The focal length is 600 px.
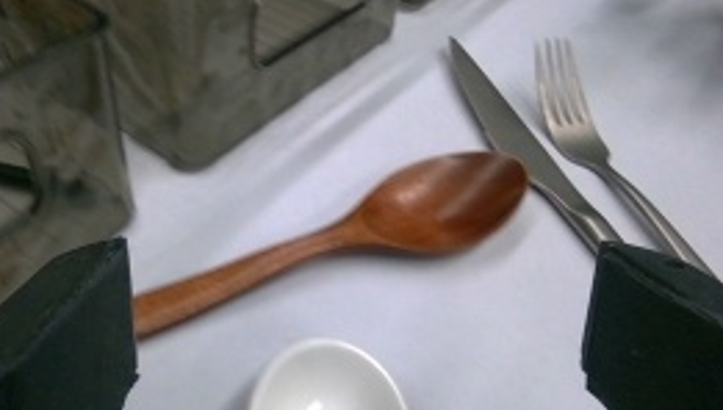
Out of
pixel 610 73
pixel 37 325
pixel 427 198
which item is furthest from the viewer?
pixel 610 73

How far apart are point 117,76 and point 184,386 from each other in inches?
4.65

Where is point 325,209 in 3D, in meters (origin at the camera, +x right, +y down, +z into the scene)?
(-0.014, 0.002, 0.228)

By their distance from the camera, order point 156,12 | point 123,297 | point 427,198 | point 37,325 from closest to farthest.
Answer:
point 37,325 → point 123,297 → point 156,12 → point 427,198

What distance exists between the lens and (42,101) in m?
0.150

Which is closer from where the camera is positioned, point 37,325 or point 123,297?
point 37,325

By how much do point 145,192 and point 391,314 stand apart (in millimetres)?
102

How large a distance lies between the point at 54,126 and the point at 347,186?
0.113 m

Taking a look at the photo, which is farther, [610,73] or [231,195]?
[610,73]

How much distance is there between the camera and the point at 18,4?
0.180 meters

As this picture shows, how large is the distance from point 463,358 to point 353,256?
0.052 metres

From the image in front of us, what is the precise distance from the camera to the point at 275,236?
21.5 cm

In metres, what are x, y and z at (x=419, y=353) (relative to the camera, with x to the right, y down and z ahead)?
(0.018, 0.047, 0.191)

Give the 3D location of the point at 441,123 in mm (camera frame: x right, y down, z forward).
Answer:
(35, -36, 276)

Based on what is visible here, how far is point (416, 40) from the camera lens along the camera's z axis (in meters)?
0.323

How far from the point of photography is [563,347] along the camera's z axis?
0.657 feet

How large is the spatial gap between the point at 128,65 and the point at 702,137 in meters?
0.258

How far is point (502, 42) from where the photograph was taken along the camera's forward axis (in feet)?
1.094

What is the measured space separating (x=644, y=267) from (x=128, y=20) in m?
0.171

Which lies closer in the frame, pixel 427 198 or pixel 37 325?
pixel 37 325

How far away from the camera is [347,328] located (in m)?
0.193

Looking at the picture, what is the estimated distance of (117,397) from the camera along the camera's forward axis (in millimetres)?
87

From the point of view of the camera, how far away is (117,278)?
87mm
